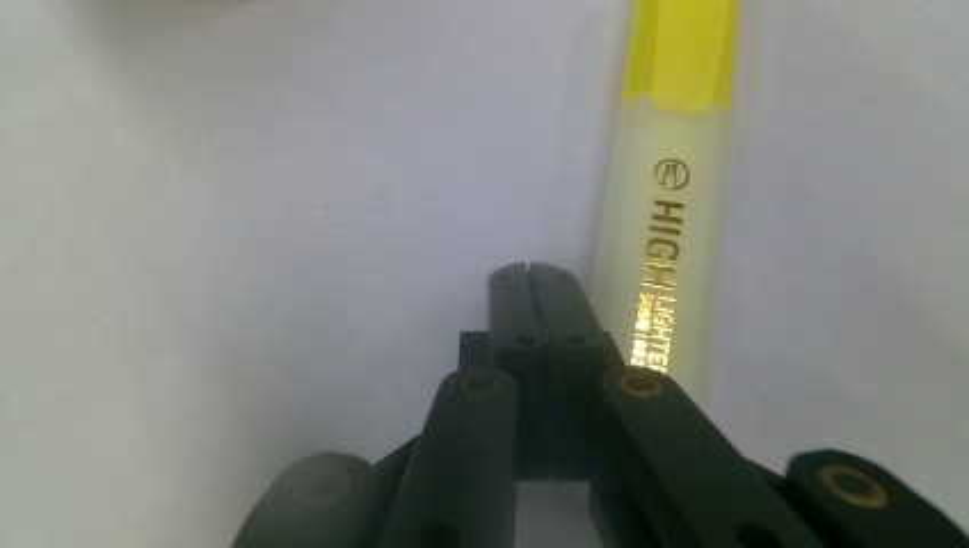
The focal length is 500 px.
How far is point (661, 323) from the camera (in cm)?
11.1
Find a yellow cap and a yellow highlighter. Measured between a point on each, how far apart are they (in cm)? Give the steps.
Yellow cap: pixel (684, 28), depth ≈ 11.8 cm
Yellow highlighter: pixel (654, 272), depth ≈ 11.3 cm
Offset across the image ≈ 5.9 cm
Depth offset = 11.8 - 11.3 = 0.5 cm
Total distance = √(offset across the image² + depth offset²) = √(5.9² + 0.5²) = 5.9 cm
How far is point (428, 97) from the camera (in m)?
0.13
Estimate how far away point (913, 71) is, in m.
0.12
